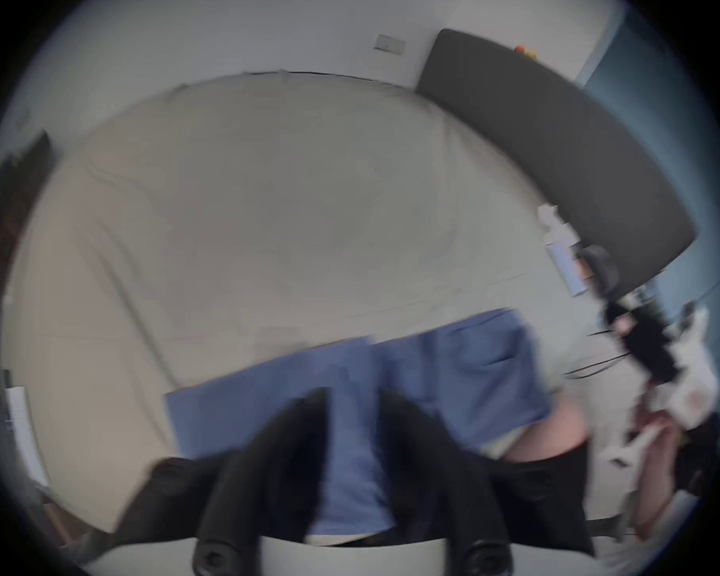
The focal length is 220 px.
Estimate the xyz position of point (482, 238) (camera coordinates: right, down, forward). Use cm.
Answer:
(23.2, -9.4, 38.0)

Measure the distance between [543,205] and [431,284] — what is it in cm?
61.3

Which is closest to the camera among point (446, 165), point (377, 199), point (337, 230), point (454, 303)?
point (454, 303)

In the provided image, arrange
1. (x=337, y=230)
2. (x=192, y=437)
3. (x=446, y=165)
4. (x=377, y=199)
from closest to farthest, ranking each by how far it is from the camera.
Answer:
(x=192, y=437) → (x=337, y=230) → (x=377, y=199) → (x=446, y=165)

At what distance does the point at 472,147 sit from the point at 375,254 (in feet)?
2.387

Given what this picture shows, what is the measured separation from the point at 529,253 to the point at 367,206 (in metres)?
0.352

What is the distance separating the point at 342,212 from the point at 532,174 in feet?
2.779

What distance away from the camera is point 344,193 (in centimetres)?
38.8

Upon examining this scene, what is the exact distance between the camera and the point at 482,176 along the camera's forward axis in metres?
0.536

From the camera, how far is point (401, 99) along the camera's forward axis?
929 millimetres

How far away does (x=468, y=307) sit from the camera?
294mm

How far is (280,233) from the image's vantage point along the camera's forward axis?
319 millimetres

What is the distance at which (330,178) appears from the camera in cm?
41.0

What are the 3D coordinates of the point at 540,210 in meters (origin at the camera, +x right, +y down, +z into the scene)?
(0.547, -0.240, 0.515)

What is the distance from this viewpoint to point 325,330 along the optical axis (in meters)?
0.252

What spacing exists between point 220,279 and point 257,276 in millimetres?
55

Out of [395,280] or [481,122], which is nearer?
[395,280]

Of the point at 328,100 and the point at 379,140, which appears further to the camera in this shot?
the point at 328,100

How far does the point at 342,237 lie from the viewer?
1.081ft

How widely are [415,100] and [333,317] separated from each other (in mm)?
1355

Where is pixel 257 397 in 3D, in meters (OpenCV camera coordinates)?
(-0.106, 0.114, 0.201)

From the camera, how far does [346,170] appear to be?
434 millimetres

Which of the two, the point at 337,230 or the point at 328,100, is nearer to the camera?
the point at 337,230
